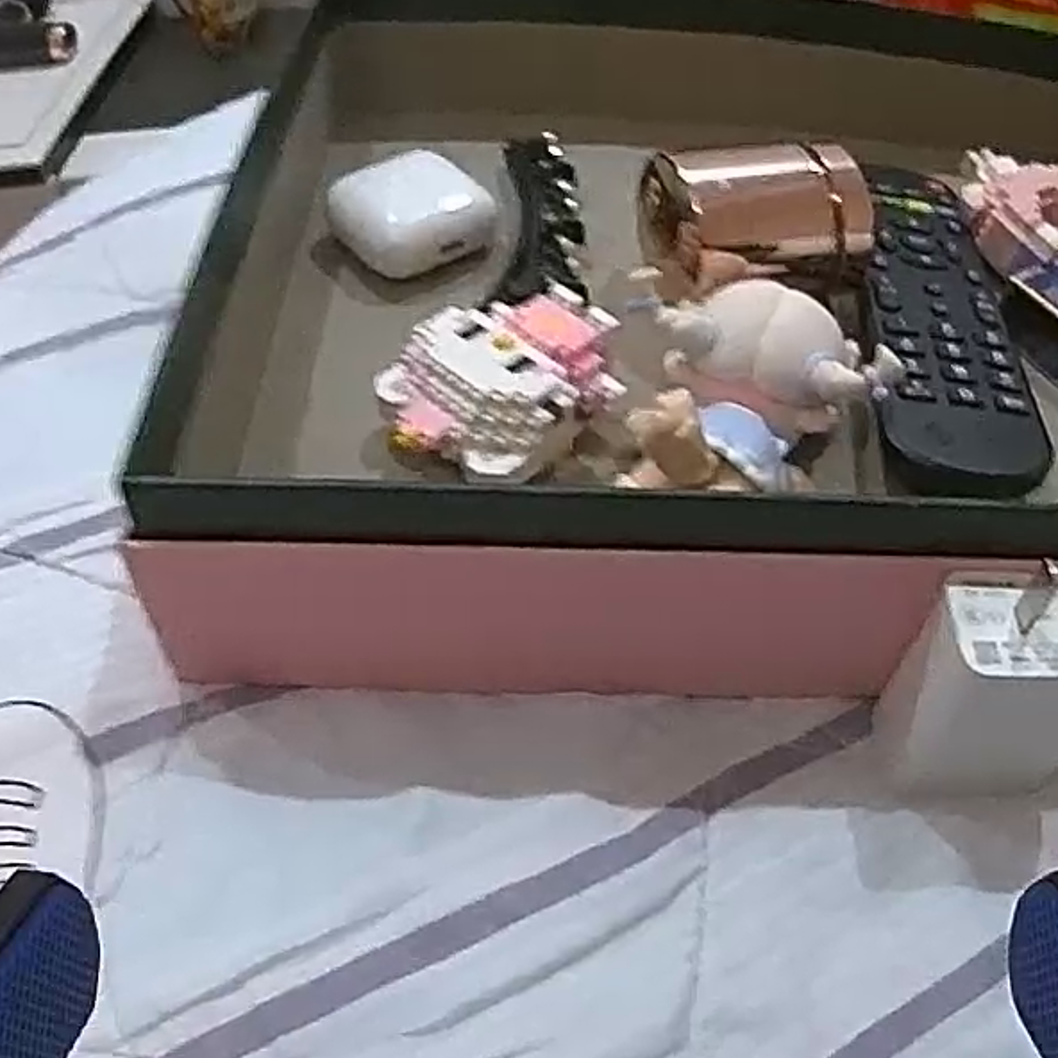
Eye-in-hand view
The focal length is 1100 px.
### If air were blown at the white plug charger from the photo's middle outward, which way would the white plug charger be pushed, right or left?
Right

### If the doll were knocked directly away from the black remote, would it slide toward the right or left edge of the picture?
Left

### If the camera moved only as far as the rose-gold cylinder @ x=749, y=209 is away, would it still fall short of the white plug charger?
No

### Which way, left or right in the image, would the doll be shoved if the white plug charger were pushed straight into it?
Left

### Suppose the black remote moved straight down the image without any sideways drift. Would it end up in the right half of the frame?
Yes

### After exchanging the positions of the white plug charger and the rose-gold cylinder @ x=749, y=209, would the camera see the rose-gold cylinder @ x=749, y=209 as the more distant of the two?
No

